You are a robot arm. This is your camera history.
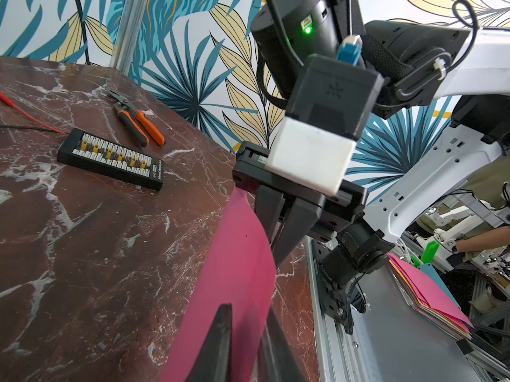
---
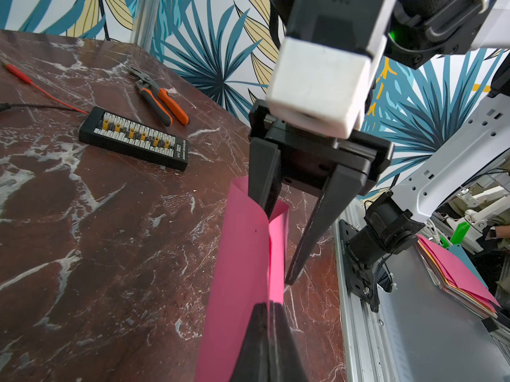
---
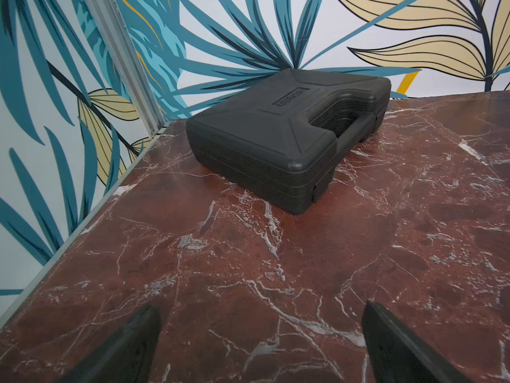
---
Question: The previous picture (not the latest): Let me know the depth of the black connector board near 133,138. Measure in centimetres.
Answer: 34.0

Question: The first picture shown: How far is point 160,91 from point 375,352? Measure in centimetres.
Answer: 84.5

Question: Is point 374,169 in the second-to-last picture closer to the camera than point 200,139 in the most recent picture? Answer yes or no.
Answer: Yes

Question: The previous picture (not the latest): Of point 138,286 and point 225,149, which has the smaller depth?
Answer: point 138,286

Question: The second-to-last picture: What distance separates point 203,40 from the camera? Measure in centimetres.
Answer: 64.5

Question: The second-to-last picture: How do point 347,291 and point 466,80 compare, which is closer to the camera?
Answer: point 347,291

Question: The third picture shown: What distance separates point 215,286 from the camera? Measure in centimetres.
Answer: 18.6

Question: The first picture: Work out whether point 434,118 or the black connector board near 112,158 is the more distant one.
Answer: point 434,118

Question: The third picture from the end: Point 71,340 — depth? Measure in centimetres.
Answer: 17.4

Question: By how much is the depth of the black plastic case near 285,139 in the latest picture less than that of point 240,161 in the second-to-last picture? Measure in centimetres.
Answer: 28.8

